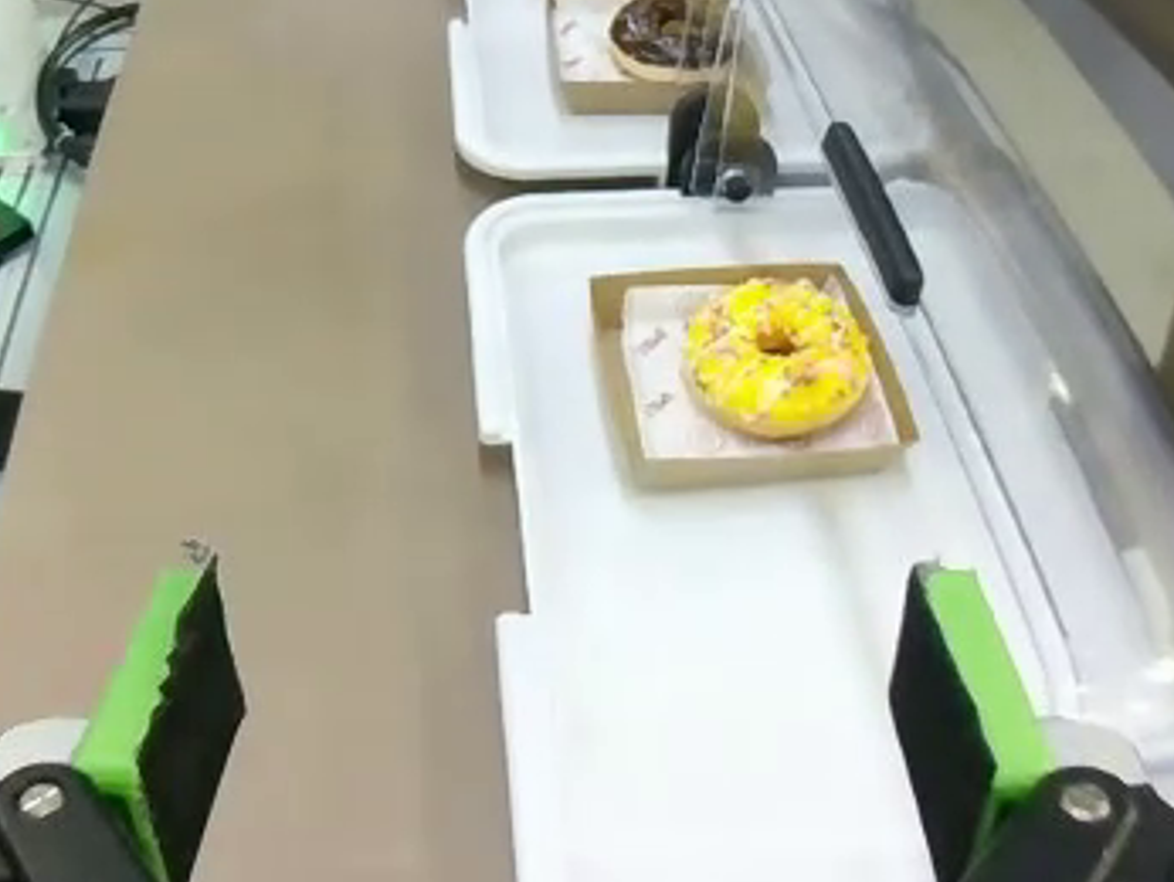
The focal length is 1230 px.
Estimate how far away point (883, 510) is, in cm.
56.1
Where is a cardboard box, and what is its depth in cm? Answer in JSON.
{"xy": [653, 401], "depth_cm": 61.3}
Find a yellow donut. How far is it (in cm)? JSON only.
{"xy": [782, 368], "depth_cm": 58.7}
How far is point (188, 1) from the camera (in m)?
0.933
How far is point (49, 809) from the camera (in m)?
0.098
